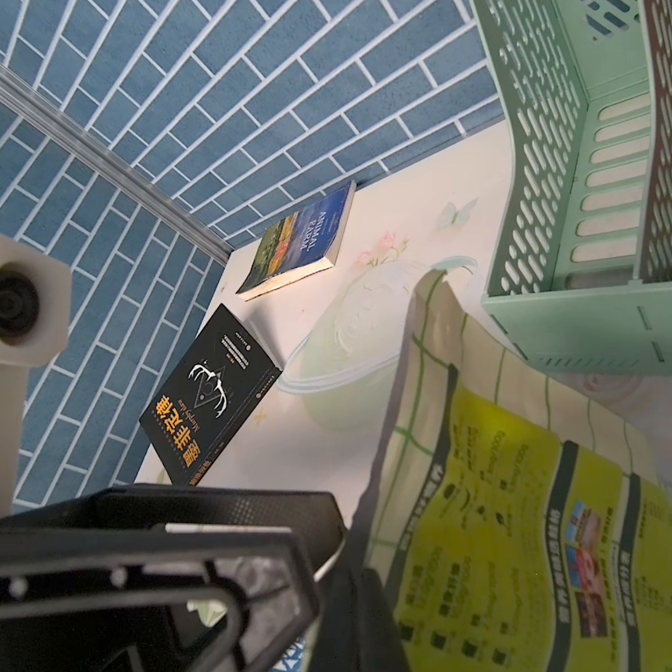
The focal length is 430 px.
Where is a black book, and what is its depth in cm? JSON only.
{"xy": [215, 388], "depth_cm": 58.7}
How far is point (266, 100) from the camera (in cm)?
59.3
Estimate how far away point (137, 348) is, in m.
0.79
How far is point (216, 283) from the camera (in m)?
0.93
